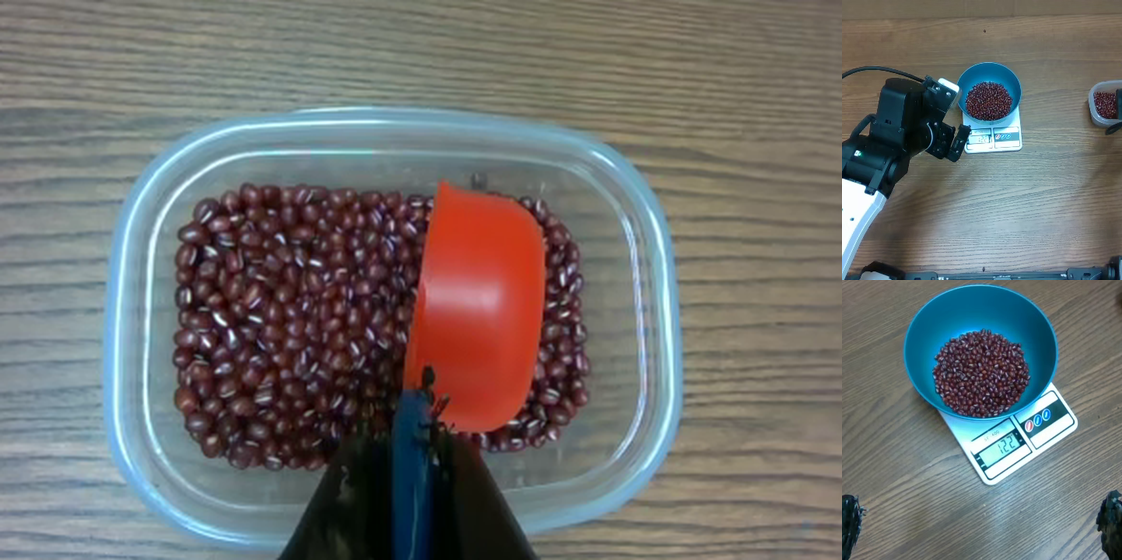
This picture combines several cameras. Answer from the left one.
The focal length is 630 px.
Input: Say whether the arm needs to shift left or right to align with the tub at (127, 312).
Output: left
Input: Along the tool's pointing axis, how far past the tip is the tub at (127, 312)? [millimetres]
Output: 62 mm
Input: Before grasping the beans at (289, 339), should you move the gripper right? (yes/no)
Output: no
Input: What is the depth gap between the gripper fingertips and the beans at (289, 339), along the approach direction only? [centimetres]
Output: 9 cm
